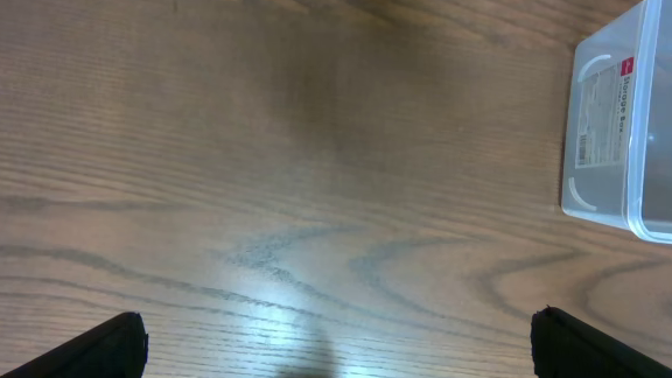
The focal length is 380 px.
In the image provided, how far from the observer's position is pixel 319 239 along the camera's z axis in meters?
0.337

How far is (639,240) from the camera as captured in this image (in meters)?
0.352

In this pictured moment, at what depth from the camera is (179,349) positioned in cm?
33.2

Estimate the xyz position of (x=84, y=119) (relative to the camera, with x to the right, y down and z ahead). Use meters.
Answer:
(-0.213, -0.059, 0.328)

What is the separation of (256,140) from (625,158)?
0.282m

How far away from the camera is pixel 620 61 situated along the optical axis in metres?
0.269

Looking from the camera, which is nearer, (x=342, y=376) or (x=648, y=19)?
(x=648, y=19)

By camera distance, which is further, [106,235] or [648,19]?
[106,235]

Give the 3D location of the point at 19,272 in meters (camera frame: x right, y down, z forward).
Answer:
(-0.266, 0.070, 0.326)

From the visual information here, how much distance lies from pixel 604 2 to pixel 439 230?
269mm

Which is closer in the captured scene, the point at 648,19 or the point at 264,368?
the point at 648,19

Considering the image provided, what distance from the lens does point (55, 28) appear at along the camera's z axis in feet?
1.070

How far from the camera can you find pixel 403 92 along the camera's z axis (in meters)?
0.340

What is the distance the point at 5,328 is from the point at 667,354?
23.86 inches

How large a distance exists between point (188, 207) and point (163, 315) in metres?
0.096

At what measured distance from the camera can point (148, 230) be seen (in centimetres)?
33.0

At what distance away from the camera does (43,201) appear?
32.6cm

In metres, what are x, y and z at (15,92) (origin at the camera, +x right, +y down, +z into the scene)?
(-0.267, -0.080, 0.325)

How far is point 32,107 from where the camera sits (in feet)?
1.069

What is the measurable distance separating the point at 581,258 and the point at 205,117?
0.370 m

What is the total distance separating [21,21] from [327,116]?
0.869 ft
